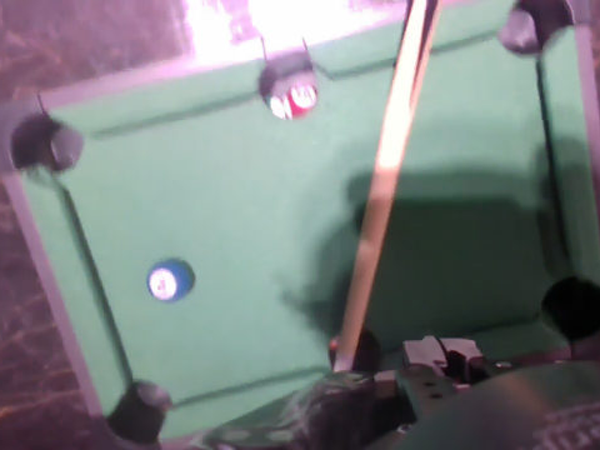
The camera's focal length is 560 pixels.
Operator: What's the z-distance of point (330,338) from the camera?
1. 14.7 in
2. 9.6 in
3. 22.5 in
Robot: 1. 14.7 in
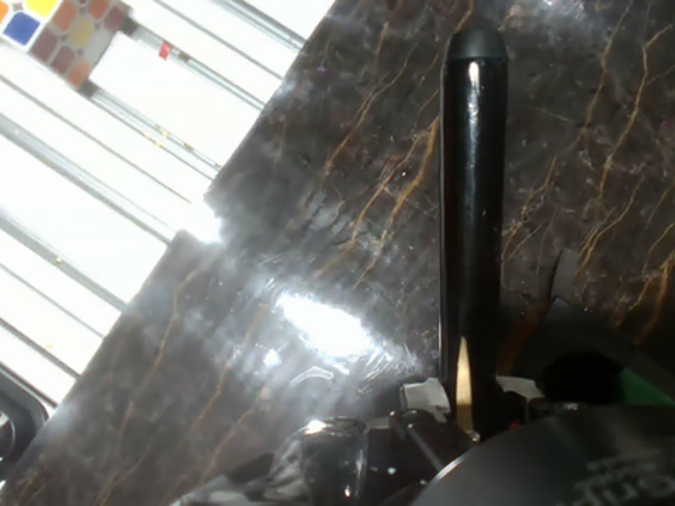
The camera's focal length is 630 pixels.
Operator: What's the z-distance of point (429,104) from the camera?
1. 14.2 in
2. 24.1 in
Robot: 1. 14.2 in
